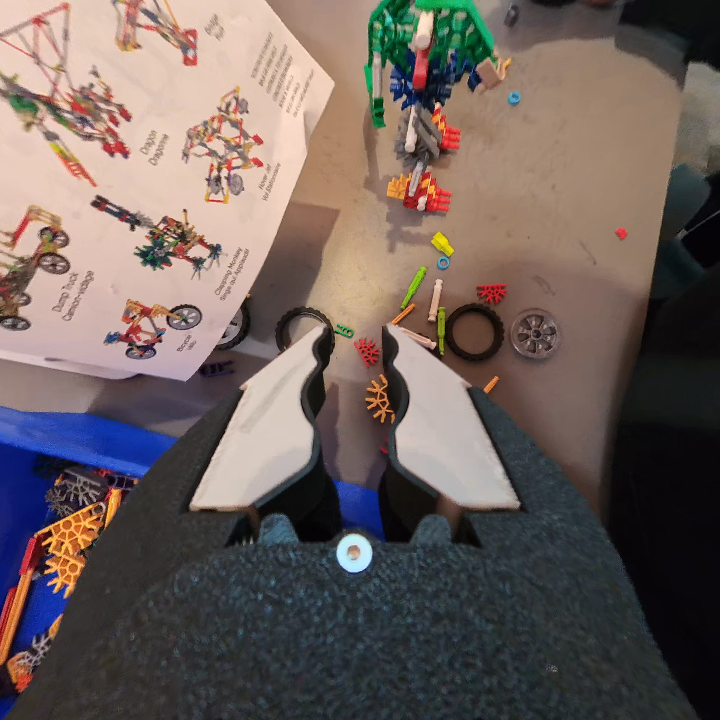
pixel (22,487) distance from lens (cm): 18.9
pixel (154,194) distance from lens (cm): 11.9
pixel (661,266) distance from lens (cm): 72.6
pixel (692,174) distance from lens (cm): 62.1
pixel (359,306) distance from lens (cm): 23.7
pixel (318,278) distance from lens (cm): 23.8
